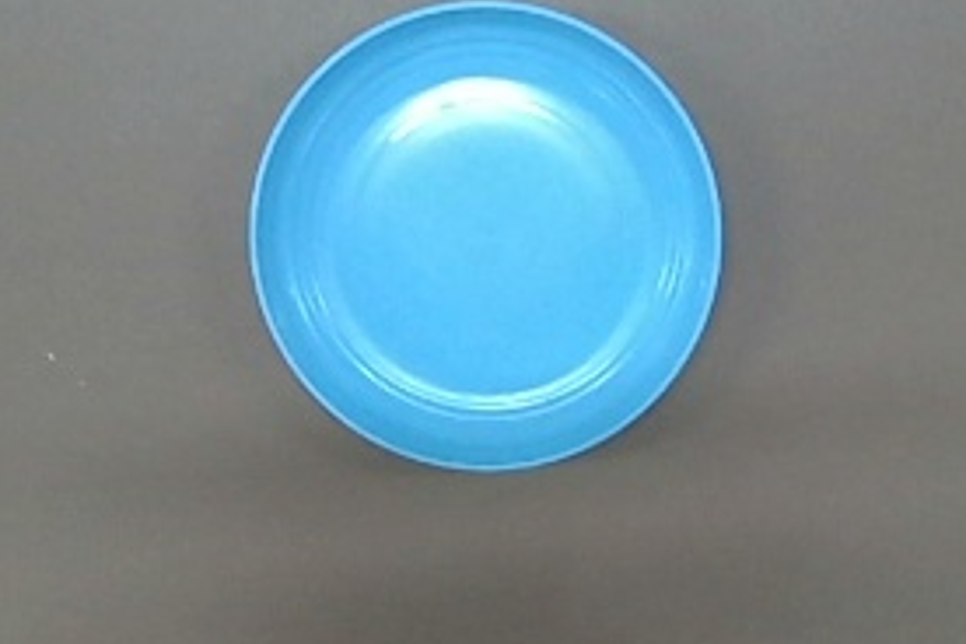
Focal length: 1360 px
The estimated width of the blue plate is 7.8 inches.
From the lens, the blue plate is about 23.1 inches away.
